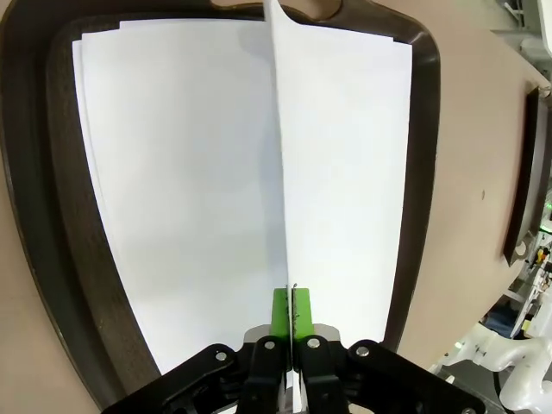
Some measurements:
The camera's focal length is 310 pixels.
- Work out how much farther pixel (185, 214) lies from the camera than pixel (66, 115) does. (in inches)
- 2.0 in
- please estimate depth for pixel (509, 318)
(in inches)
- 82.2 in
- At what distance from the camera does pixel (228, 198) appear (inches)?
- 7.1 in
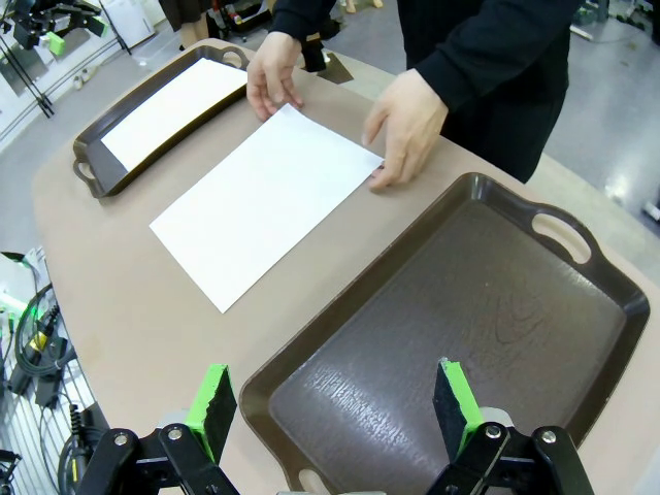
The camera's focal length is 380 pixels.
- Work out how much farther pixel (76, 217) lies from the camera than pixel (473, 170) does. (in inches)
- 4.6 in
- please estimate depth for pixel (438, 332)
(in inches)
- 14.4 in
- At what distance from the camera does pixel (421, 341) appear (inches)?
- 14.4 in
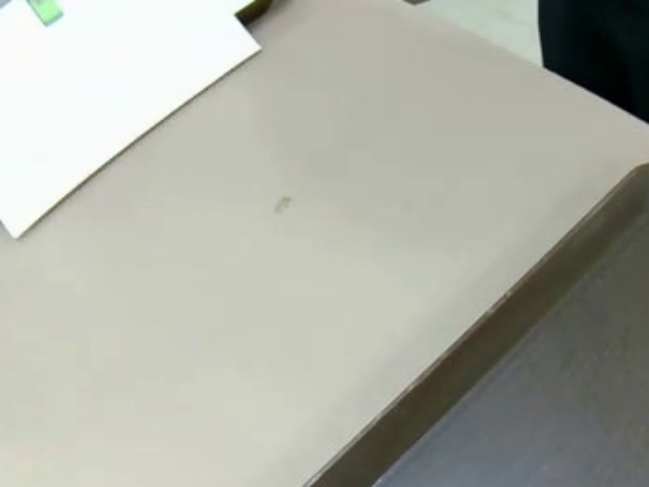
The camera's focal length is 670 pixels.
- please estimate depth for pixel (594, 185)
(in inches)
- 17.4 in
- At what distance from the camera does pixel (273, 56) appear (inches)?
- 26.3 in
